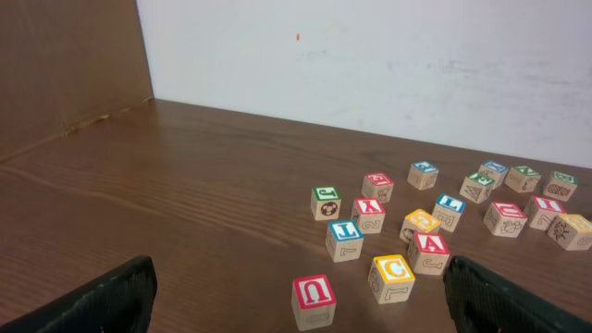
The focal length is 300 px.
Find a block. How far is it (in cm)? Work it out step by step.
Position in the image: (391, 277)
Opposite edges: (388, 255), (394, 302)
Size in pixels = √((394 − 388)² + (302 − 255)²) = 47 px
Actual size ≈ 4.2 cm
Depth = focal length × actual size / size in pixels = 300 × 4.2 / 47 = 26.8 cm
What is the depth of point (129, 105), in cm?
66.7
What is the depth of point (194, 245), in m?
0.325
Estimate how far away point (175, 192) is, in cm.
40.4
